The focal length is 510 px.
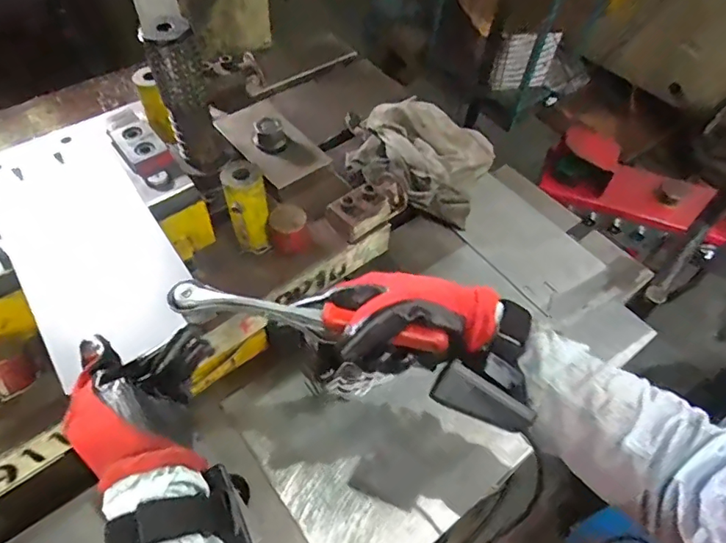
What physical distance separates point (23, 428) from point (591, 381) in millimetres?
472

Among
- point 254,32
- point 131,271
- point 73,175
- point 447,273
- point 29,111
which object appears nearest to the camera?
point 131,271

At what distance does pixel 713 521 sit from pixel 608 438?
7.1cm

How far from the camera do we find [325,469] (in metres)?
0.549

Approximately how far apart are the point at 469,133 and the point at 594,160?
0.456 metres

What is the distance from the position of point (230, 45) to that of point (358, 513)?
0.886 m

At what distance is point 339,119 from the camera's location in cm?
91.6

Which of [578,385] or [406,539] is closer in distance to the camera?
[578,385]

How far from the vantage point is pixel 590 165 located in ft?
3.762

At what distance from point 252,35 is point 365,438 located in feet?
2.706

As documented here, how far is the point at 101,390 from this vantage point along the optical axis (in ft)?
1.115

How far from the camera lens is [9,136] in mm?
1180

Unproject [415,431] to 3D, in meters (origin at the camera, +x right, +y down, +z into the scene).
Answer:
(0.061, 0.185, 0.585)

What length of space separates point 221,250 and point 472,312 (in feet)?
1.017

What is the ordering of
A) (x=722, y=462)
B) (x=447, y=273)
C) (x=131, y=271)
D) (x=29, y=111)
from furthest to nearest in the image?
(x=29, y=111)
(x=447, y=273)
(x=131, y=271)
(x=722, y=462)

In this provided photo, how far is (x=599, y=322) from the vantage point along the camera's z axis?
691mm

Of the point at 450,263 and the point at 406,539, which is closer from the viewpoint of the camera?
the point at 406,539

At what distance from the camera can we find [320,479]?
0.544 m

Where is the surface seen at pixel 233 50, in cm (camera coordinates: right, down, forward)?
(-26.0, -44.4, 101.8)

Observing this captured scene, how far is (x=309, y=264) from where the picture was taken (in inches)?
22.25

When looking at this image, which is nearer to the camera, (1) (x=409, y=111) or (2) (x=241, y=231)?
(2) (x=241, y=231)

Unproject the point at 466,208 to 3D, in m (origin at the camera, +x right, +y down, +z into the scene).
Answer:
(0.159, -0.097, 0.775)

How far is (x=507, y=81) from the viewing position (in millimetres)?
2346
